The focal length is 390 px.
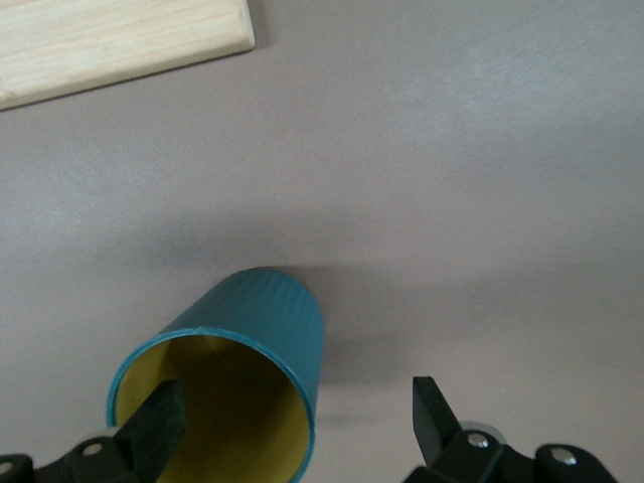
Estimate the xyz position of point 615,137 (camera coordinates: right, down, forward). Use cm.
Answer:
(15.4, -5.6, 20.4)

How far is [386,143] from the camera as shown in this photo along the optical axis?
0.210m

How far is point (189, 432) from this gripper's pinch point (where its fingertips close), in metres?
0.057

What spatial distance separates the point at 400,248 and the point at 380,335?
0.054m

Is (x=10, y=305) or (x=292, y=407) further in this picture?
(x=10, y=305)

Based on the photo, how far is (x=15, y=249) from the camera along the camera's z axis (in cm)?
22.6

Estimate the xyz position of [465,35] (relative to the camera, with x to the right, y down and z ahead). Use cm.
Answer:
(7.2, -10.7, 19.8)

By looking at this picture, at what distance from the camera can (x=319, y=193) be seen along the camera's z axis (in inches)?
8.53

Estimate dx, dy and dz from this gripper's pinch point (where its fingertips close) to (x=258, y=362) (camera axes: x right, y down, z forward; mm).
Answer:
(-28, 10, 62)

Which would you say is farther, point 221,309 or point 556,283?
point 556,283

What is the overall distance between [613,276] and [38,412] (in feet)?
1.175

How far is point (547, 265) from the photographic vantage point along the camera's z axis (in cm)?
21.8

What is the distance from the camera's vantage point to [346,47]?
202 millimetres

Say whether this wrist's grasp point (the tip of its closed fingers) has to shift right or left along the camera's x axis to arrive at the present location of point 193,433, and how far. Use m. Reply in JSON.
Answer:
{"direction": "left", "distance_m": 0.049}

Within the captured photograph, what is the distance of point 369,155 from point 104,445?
0.560 feet

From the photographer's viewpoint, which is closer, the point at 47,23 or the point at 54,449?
the point at 47,23

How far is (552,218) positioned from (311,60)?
6.18 inches

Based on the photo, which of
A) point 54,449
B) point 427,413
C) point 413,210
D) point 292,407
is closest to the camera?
point 427,413

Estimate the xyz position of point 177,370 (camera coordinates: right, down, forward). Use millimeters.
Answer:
(-71, 62, 187)

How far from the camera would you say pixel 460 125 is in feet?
0.678

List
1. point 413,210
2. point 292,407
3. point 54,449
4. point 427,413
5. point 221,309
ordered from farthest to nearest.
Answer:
1. point 54,449
2. point 413,210
3. point 292,407
4. point 221,309
5. point 427,413

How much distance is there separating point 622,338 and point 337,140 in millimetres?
201

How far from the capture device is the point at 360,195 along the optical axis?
21.6 cm

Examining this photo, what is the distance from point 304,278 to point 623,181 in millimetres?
182

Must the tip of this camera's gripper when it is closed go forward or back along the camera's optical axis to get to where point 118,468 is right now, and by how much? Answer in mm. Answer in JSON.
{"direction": "back", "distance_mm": 71}

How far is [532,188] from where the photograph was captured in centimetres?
21.1

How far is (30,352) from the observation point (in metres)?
0.238
